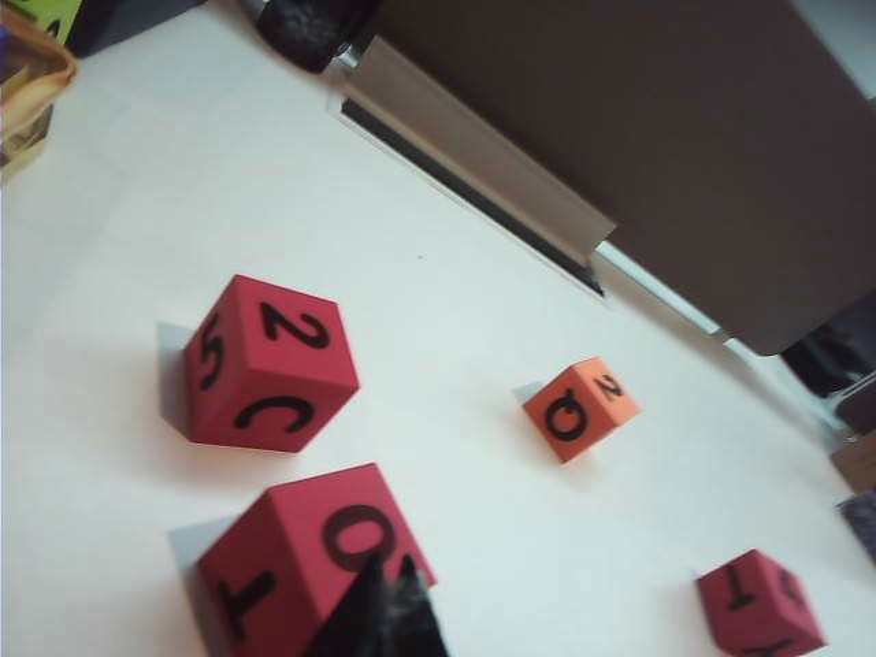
1. A horizontal scan of the image sees the orange block located at <582, 404> before the pinkish-red block located at <758, 612>. At which edge, left or right, does the scan finish?
right
2. Suppose the red block located at <268, 362> and the orange block located at <582, 404> were aligned directly in front of the lens, one behind the other. Which would hide the other, the orange block located at <582, 404> or the red block located at <268, 362>?
the red block
3. Suppose someone rolled the red block located at <268, 362> directly at the pinkish-red block located at <758, 612>. Would it head toward the right or left of the photo?
right
4. During a left-to-right gripper sweep in the camera's view, is the red block located at <268, 362> reached before or after the gripper's present spot?
before
5. Is the orange block located at <582, 404> in the direction the gripper goes when it moves right in the camera image?
yes
